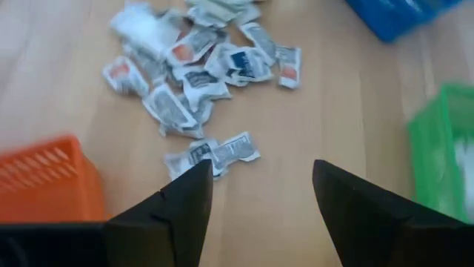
Suppose I flip the picture like a mirror. Where does the white packet at <121, 73> land relative to the small packet at <289, 54>: left or right?
right
From the camera's view, which side of the white packet at <121, 73> should I push, right or left, to slide it away from the small packet at <289, 54>?
right
Is the left half of the image free of the part of the blue bin at <392, 17>?
yes
